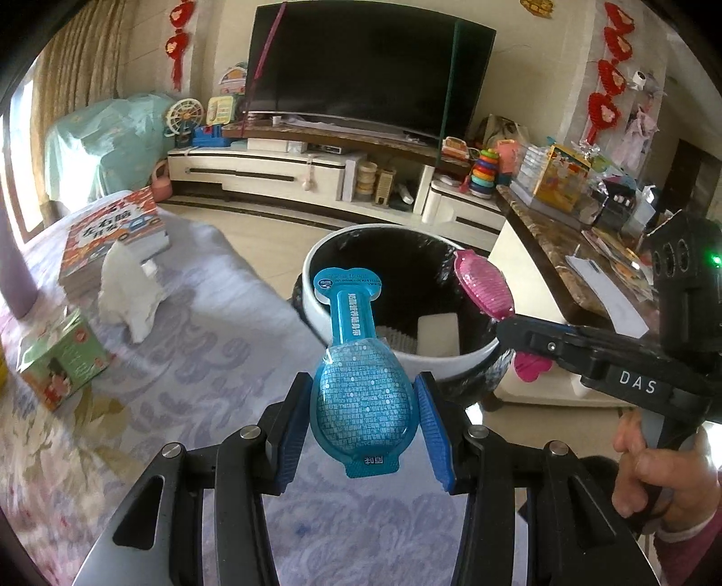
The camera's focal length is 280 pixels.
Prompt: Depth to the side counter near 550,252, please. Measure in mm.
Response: 532 mm.

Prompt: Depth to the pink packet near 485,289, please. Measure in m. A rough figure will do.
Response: 0.16 m.

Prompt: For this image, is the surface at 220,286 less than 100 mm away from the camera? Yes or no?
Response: No.

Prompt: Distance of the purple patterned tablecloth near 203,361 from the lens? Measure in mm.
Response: 173 mm.

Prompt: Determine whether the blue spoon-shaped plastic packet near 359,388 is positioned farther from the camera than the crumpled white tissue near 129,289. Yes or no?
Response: No.

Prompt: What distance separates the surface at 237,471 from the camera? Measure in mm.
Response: 58 mm.

